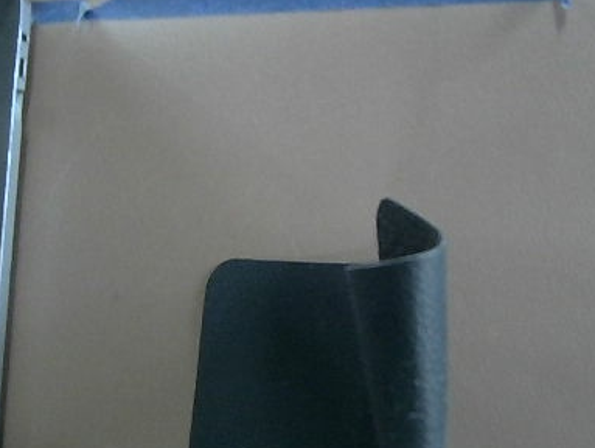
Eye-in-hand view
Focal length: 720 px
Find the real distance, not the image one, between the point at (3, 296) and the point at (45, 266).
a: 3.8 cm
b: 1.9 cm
b: 1.9 cm
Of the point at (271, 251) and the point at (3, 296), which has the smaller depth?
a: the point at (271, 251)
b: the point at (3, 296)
a: the point at (271, 251)
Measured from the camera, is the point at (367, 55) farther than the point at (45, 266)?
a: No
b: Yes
a: No
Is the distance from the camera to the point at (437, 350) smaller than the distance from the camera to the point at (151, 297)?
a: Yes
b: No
a: Yes
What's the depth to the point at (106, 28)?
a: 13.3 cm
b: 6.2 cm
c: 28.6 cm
c: 28.6 cm
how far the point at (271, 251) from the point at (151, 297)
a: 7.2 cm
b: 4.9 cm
b: 4.9 cm
